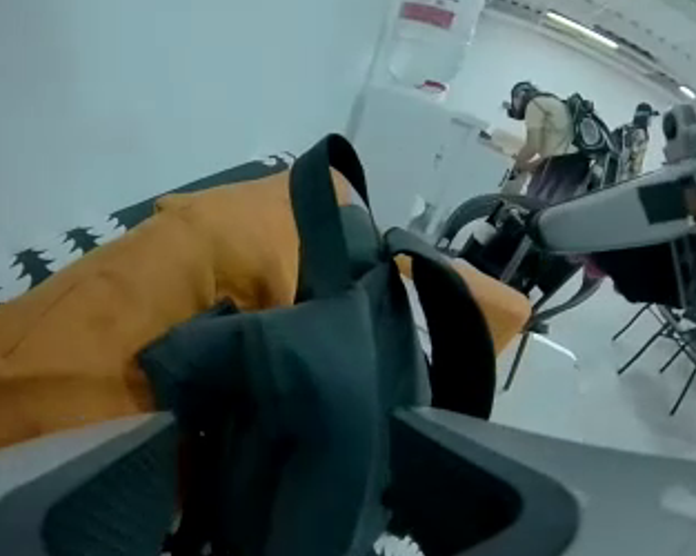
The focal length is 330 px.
Question: Could you figure out which of the surface at column 450, row 219 and the surface at column 399, row 36 is farther away?
Answer: surface at column 450, row 219

Question: What's the distance to the surface at column 465, row 172 from the camera position in centimeters? Digits only.
Answer: 209.4

Question: Tell me which of the surface at column 503, row 227 and the surface at column 187, row 147 sits nearer to the lens.
Answer: surface at column 187, row 147

Question: What's the distance between the surface at column 601, row 352 and the surface at column 187, row 147 in centimeters? Digits only.
Answer: 243.3

Question: Depth reading at the surface at column 601, row 352 in centimeters? Digits only.
Answer: 189.3

Question: Depth reading at the surface at column 23, row 25 in centimeters? Digits only.
Answer: 16.7

